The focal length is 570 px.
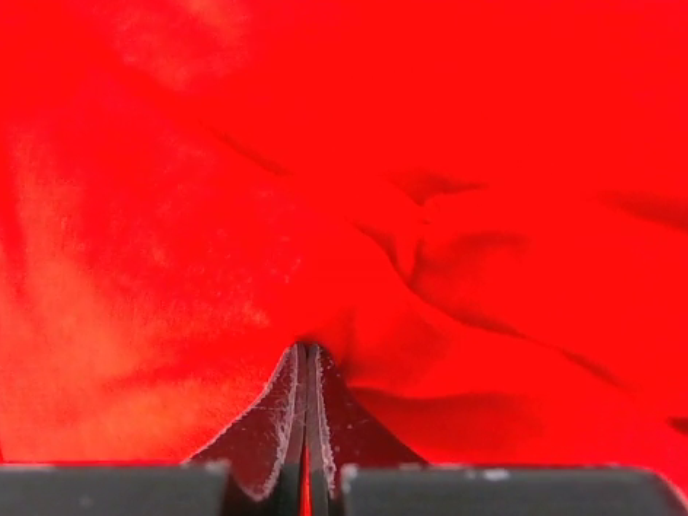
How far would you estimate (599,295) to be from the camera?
13.1 cm

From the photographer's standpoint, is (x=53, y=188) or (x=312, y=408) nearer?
(x=312, y=408)

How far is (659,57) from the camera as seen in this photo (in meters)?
0.12

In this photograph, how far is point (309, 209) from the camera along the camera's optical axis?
5.53 inches

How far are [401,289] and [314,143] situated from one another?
0.135 feet

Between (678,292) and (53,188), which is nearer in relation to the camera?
(678,292)

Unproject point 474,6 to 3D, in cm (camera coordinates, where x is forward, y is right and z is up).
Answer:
(13.1, 2.9, 5.6)

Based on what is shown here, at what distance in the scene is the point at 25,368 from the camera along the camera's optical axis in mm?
163

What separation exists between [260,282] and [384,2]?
0.236 ft

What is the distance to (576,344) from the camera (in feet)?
0.43

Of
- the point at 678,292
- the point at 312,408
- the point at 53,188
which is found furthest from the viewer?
the point at 53,188

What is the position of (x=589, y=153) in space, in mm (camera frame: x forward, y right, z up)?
(129, 54, 23)

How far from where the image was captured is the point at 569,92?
12.9 cm

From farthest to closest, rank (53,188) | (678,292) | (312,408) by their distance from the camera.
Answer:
(53,188)
(678,292)
(312,408)

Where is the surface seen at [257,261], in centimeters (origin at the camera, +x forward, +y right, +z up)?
(14.4, -2.2, -0.1)

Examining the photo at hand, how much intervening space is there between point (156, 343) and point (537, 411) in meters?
0.10

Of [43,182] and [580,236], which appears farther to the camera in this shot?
[43,182]

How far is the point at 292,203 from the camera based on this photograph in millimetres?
141

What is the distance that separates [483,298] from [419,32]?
6.3cm

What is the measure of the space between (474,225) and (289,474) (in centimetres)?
8.0

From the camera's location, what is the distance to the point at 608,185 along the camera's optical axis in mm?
129

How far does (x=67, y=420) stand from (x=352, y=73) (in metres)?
0.13

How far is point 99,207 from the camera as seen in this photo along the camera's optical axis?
0.501 ft
